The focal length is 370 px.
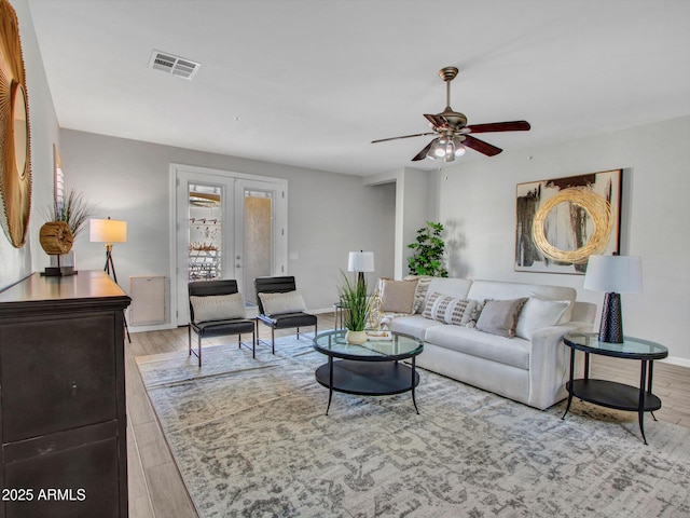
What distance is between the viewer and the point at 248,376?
141 inches

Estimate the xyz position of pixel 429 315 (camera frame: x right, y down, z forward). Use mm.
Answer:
(953, 637, 4133)

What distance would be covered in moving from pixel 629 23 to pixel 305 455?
3.44m

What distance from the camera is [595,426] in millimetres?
2645

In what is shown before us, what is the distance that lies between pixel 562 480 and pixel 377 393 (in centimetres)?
118

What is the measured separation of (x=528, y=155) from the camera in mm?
5402

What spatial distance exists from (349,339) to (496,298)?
5.46 feet

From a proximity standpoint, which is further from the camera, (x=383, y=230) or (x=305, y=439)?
(x=383, y=230)

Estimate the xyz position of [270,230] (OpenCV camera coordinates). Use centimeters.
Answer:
(-131, -50, 643)

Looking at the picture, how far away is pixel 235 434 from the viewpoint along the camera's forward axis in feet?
8.20

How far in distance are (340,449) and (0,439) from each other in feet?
5.72

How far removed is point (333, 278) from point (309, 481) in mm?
5343

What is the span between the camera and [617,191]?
4480 millimetres

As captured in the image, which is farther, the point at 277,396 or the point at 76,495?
the point at 277,396

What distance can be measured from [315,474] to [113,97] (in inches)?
153

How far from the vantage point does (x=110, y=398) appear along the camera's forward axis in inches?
46.9

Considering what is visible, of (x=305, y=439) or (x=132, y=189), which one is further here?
(x=132, y=189)

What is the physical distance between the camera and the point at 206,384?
132 inches

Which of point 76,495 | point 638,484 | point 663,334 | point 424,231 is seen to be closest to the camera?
point 76,495

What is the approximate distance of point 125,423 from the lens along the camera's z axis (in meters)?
1.22

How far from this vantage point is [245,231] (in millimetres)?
6152

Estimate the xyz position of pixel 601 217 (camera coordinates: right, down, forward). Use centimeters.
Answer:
(322, -52, 462)

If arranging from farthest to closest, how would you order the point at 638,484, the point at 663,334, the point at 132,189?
the point at 132,189 > the point at 663,334 > the point at 638,484
